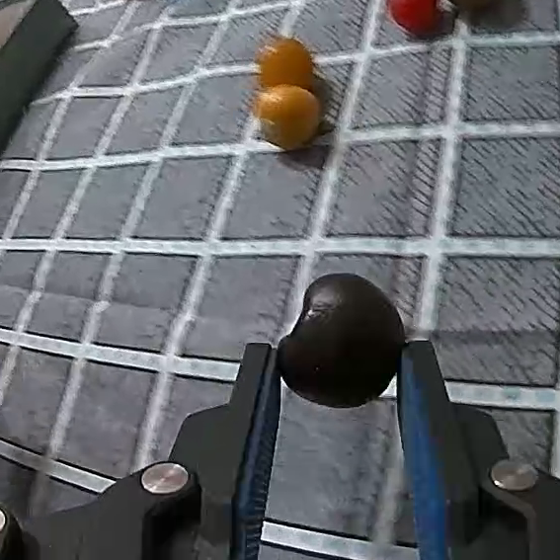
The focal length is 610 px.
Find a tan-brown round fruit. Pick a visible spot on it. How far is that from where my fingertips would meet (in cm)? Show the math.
Where the fingertips would meet: at (340, 379), depth ≈ 12.9 cm
Tan-brown round fruit: at (286, 113), depth ≈ 20.3 cm
Forward = object depth - fingertip depth = 20.3 - 12.9 = 7.4 cm
Right of the fingertips ≈ -1.8 cm
Down from the fingertips ≈ -7.0 cm
Straight-line distance = √(forward² + right² + down²) = √(7.4² + (-1.8)² + (-7.0)²) = 10.3 cm
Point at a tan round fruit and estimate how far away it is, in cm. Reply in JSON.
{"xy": [280, 59], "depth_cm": 21.9}
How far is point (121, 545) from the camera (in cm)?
6.5
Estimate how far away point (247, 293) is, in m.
0.18
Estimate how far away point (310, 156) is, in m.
0.21
